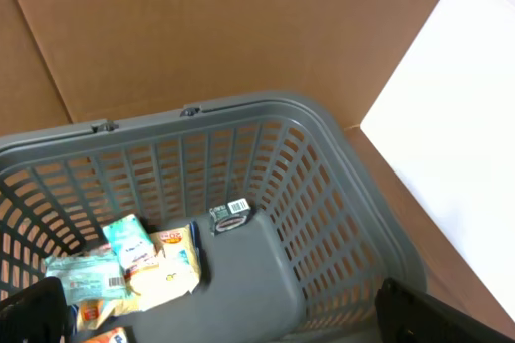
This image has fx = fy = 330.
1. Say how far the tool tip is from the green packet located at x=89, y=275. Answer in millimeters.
407
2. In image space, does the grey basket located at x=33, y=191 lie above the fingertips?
yes
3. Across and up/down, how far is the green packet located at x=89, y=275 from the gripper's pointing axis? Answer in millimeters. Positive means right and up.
(-177, -243)
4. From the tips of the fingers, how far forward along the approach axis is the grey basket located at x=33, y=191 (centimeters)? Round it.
28
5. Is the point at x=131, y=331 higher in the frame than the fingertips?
no
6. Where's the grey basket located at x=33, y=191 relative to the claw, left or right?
left
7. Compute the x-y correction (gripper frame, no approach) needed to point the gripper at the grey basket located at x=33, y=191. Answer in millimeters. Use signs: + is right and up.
(-229, -116)
